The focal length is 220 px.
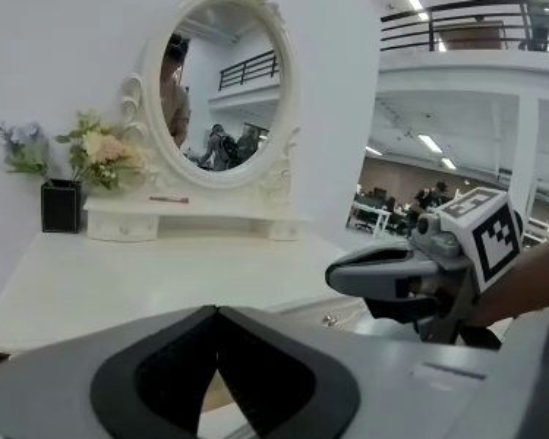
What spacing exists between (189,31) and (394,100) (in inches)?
150.71

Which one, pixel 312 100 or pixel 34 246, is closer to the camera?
pixel 34 246

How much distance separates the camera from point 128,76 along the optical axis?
0.414 meters

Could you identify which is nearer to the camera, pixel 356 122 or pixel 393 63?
pixel 356 122

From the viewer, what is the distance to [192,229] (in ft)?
2.187

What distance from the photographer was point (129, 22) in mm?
368

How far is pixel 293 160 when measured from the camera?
86.7 cm

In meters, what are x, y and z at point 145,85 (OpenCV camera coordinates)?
(-0.321, -0.354, 0.445)

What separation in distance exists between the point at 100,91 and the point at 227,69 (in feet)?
1.351

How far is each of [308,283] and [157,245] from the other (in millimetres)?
398

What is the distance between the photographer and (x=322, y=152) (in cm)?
98.0

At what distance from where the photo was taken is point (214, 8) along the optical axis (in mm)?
495

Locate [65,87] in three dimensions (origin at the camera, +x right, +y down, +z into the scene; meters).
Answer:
(-0.507, -0.335, 0.331)

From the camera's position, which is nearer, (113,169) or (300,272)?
(113,169)

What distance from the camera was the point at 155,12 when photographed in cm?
39.7

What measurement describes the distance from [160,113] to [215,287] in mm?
475

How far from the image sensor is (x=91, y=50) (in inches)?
13.30
